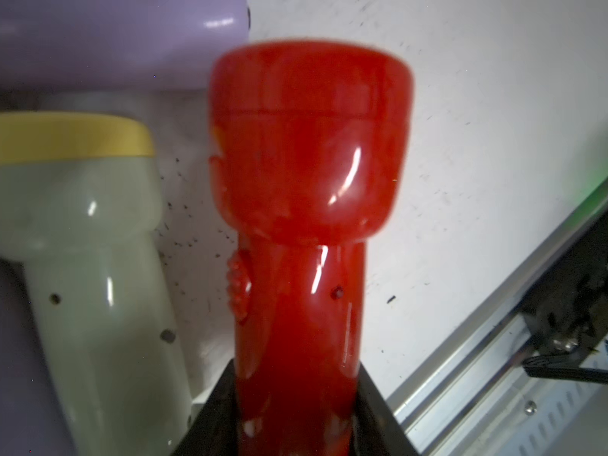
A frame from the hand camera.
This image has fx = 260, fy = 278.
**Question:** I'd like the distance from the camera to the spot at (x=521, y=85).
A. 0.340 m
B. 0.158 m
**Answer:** B

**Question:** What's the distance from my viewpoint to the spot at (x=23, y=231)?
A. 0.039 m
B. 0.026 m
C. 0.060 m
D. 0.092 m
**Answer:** C

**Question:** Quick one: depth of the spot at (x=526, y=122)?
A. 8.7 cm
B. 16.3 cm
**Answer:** B

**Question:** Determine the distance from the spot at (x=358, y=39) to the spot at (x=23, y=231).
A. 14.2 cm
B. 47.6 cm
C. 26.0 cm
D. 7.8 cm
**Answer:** A

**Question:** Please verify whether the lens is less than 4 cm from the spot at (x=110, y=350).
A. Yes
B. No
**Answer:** B

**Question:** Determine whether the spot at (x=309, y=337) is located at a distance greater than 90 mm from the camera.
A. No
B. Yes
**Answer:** A

